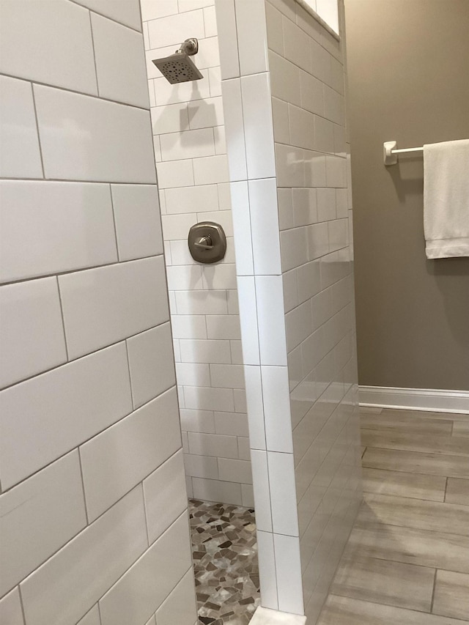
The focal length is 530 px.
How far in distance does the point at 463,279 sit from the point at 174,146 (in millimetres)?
1706

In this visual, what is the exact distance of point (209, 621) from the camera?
163 cm

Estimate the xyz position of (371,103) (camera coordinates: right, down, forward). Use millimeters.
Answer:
(732, -1113, 2852)

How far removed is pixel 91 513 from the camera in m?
0.66

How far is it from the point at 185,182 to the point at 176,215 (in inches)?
5.1

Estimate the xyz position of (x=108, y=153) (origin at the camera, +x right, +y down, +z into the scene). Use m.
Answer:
(-0.16, -0.20, 0.67)

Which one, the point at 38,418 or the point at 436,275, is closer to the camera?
the point at 38,418

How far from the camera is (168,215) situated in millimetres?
2121

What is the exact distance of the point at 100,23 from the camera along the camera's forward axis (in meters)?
0.65

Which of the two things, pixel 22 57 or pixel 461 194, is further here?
pixel 461 194

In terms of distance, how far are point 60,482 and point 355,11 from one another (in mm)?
2924

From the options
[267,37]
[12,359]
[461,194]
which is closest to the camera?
[12,359]

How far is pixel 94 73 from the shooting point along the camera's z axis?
0.64 metres

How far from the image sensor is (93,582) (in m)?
0.66

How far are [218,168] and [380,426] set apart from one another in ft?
5.51

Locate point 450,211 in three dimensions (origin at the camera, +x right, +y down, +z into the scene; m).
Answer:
(1.10, -0.51, 2.72)

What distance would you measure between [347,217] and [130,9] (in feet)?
4.47

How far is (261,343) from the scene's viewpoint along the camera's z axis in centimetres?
137

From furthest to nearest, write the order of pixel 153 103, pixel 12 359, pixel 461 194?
pixel 461 194
pixel 153 103
pixel 12 359

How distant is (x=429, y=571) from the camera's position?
5.79 feet

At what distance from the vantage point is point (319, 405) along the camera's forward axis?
1.64 meters

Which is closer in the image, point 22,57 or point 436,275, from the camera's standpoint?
point 22,57

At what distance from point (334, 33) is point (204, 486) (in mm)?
1815
